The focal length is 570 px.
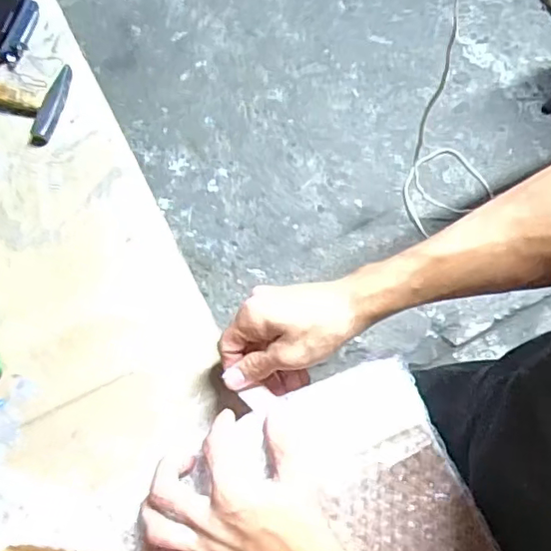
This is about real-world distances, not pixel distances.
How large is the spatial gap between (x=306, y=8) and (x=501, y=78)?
1.866ft

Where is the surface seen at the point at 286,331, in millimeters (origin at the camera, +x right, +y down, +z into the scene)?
(8, 40, 406)

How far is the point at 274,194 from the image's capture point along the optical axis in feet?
4.672

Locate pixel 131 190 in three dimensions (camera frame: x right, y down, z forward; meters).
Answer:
(-0.134, -0.079, 0.531)

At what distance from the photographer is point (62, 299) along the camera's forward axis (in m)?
0.505

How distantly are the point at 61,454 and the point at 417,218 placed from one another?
1108mm

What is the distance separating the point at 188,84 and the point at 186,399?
1.179 metres

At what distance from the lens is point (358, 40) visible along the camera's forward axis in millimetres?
1566

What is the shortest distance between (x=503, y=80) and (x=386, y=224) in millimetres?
567

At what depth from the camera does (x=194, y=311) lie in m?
0.502

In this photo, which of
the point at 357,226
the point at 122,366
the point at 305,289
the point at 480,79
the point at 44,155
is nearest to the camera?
the point at 305,289

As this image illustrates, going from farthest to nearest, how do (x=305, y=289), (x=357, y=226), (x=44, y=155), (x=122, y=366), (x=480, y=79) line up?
1. (x=480, y=79)
2. (x=357, y=226)
3. (x=44, y=155)
4. (x=122, y=366)
5. (x=305, y=289)

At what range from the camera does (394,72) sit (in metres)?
1.536

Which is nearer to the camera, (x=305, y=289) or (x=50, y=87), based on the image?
(x=305, y=289)

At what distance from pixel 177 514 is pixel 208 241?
1.013m

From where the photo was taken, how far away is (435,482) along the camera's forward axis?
0.429 meters

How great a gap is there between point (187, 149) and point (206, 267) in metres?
0.324

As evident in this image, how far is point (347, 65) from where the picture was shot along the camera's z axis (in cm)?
154.5

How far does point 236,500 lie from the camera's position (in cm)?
37.0

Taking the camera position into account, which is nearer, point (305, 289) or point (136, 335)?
point (305, 289)

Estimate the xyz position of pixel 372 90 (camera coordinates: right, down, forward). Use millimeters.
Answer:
(258, -490, 1512)

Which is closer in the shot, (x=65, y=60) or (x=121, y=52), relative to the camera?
(x=65, y=60)

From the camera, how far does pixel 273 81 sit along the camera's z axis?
151.2 centimetres
